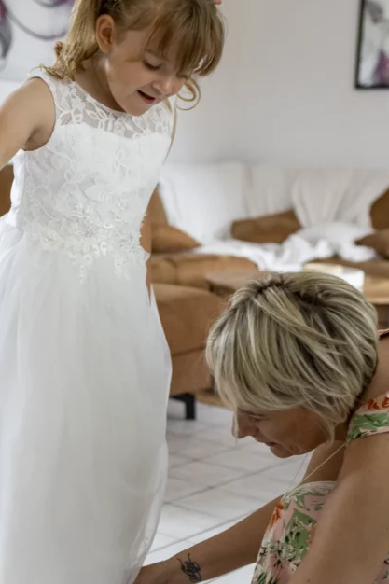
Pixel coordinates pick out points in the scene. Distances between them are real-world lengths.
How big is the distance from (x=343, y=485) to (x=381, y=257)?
424 cm

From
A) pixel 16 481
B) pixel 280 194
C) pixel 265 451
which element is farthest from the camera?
pixel 280 194

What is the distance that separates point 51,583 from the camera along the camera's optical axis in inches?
70.5

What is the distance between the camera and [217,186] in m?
6.07

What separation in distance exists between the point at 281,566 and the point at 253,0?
571cm

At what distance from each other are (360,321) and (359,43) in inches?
204

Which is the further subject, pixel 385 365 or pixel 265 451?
pixel 265 451

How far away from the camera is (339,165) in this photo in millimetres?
6553

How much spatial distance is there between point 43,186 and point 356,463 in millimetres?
832

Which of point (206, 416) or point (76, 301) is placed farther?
point (206, 416)

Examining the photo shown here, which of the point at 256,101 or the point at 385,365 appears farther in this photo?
the point at 256,101

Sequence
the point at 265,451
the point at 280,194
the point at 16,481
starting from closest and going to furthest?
the point at 16,481
the point at 265,451
the point at 280,194

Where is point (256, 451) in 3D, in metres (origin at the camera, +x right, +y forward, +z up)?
(0.22, 3.78, -0.56)

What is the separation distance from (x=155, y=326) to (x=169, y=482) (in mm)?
1349

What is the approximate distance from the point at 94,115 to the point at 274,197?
14.5ft

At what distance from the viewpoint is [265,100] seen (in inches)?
269

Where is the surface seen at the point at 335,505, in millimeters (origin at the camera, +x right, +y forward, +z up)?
(182, 1383, -274)

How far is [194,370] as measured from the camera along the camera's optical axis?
3.73 m

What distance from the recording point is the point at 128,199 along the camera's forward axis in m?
2.03

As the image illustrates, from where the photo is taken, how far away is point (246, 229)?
6021 mm

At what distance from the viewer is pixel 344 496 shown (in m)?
1.38

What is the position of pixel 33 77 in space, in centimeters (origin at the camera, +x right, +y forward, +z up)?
(-28, 191, 37)

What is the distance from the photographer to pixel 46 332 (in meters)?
1.87
